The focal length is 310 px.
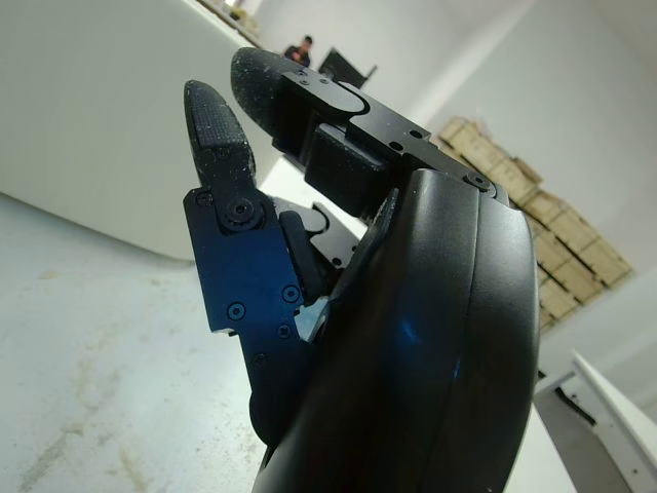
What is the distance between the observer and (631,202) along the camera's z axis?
273.0cm

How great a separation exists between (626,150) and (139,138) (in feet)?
12.796

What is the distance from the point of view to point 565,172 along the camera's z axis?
2841 millimetres

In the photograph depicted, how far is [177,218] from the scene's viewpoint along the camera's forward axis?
0.251m

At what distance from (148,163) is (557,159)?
358.7cm

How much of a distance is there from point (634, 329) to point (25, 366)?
151.13 inches

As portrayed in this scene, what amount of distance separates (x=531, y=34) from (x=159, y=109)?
368.6 cm

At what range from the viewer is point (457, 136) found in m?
2.707

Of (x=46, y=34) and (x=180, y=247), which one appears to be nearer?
(x=46, y=34)

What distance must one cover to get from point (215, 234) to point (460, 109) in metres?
3.473

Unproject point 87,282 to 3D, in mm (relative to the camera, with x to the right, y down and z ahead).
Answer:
(-156, 28, 208)

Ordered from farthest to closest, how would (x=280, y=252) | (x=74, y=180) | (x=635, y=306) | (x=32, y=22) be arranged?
(x=635, y=306) → (x=74, y=180) → (x=32, y=22) → (x=280, y=252)

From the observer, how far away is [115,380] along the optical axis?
17.7 cm

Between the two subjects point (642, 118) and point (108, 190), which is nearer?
point (108, 190)

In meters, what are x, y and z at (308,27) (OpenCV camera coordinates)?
(-0.098, -2.272, 3.263)

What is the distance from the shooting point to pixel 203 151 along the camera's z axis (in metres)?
0.080

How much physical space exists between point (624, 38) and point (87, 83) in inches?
158.78

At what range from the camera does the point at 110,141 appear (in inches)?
8.10

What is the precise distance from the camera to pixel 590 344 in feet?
8.874

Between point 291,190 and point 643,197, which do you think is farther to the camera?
point 643,197

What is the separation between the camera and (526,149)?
9.464 feet

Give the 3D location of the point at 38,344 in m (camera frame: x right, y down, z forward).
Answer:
(-0.153, 0.057, 0.165)

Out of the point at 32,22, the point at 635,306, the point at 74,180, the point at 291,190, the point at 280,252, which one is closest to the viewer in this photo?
the point at 280,252
